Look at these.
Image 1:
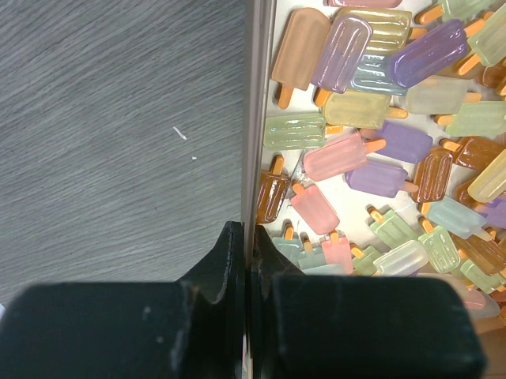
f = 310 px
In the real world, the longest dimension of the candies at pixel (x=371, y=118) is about three centimetres.
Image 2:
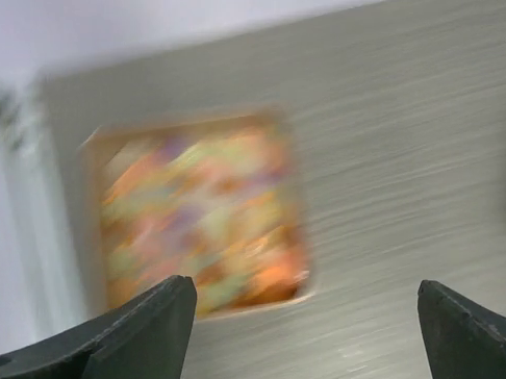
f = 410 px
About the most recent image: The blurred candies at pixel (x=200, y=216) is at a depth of forty-two centimetres.
